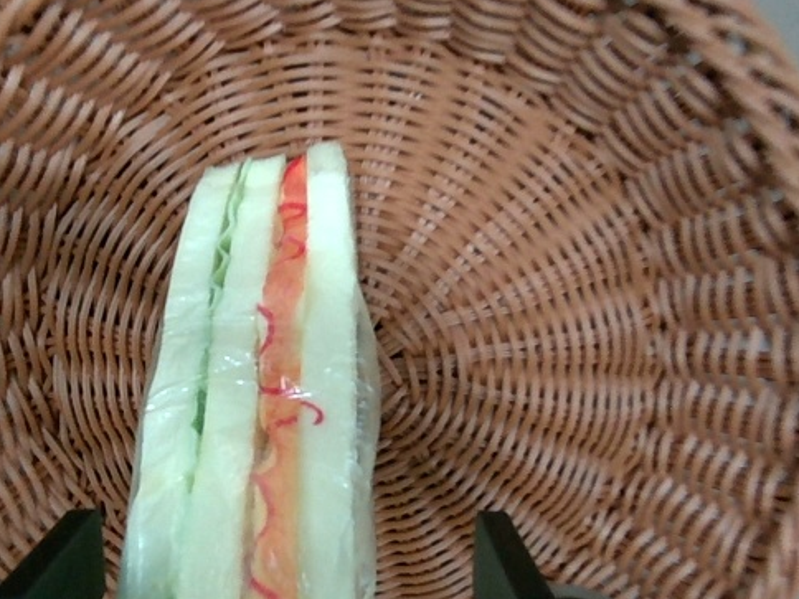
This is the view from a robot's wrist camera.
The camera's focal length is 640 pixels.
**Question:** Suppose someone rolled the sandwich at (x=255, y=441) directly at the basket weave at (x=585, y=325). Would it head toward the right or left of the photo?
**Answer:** right

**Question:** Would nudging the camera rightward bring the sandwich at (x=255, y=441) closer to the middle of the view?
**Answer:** no

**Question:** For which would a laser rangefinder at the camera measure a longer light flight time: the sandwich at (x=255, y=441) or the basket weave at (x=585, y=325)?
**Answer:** the basket weave

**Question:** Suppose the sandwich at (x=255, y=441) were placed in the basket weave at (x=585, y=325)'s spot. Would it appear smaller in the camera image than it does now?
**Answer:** yes

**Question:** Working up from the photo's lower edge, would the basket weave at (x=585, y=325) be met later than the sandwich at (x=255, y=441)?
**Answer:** yes

